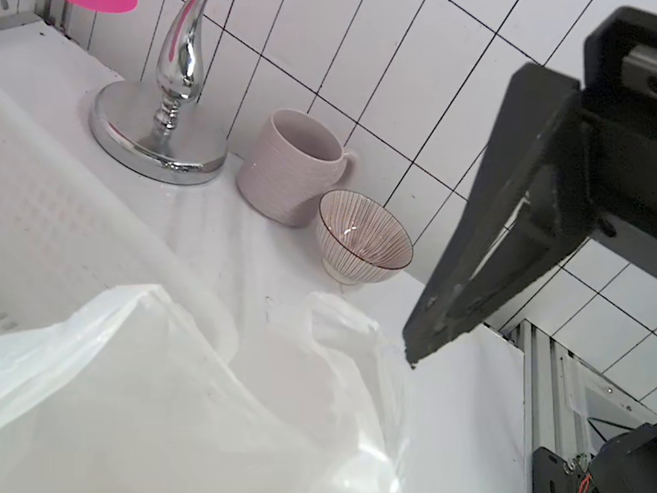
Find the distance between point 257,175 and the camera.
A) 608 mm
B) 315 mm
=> A) 608 mm
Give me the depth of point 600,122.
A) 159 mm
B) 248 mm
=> A) 159 mm
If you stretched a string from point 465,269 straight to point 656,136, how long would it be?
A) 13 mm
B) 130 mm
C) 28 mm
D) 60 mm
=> D) 60 mm
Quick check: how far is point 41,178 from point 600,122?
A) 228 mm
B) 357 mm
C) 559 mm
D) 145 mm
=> B) 357 mm
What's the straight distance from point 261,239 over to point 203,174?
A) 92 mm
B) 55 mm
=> A) 92 mm
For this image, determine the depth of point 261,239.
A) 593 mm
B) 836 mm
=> A) 593 mm
